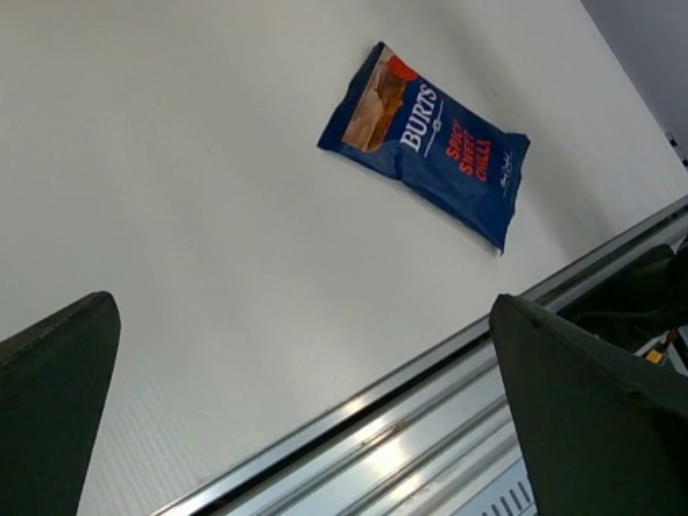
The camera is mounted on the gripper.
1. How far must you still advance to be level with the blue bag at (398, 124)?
349 millimeters in the pointing direction.
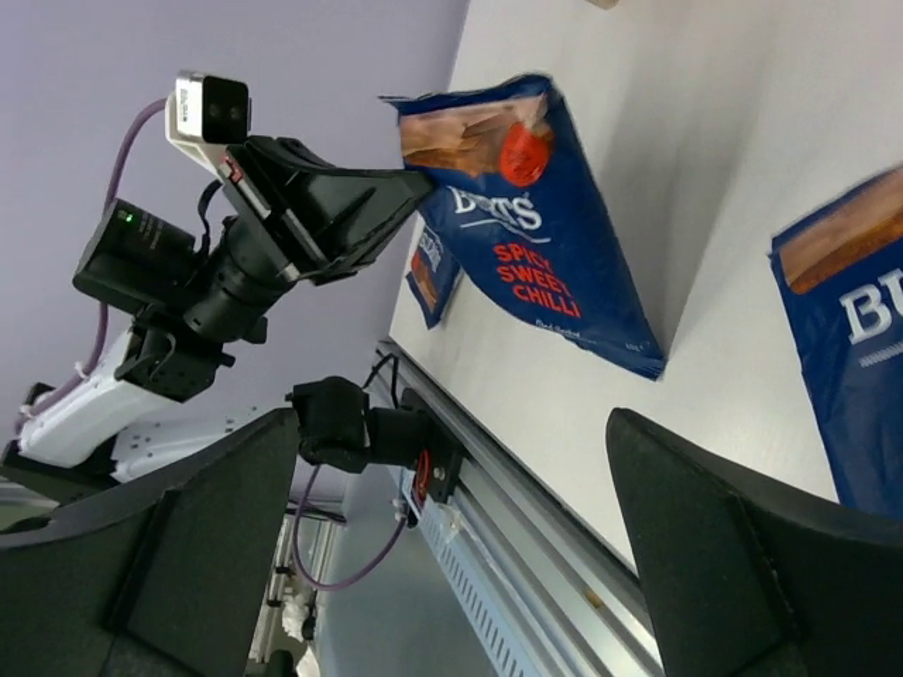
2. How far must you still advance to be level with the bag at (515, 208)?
154 millimeters in the pointing direction.
